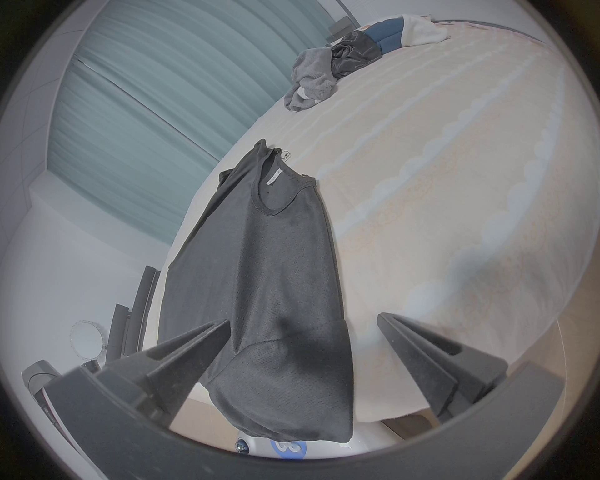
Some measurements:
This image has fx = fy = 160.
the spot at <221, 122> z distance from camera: 118.6cm
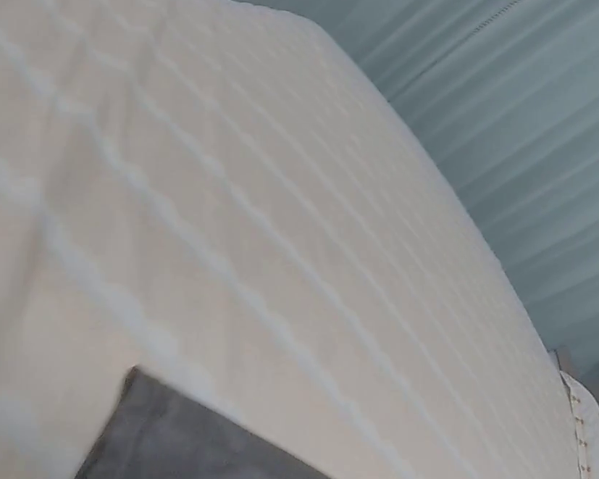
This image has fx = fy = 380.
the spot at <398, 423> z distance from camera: 30.0cm
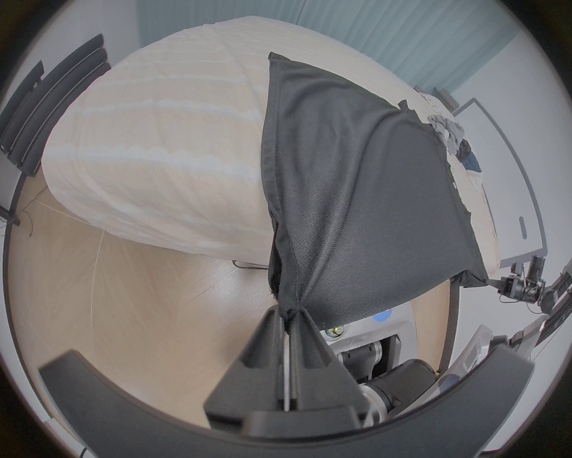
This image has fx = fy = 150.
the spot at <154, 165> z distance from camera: 11.7cm
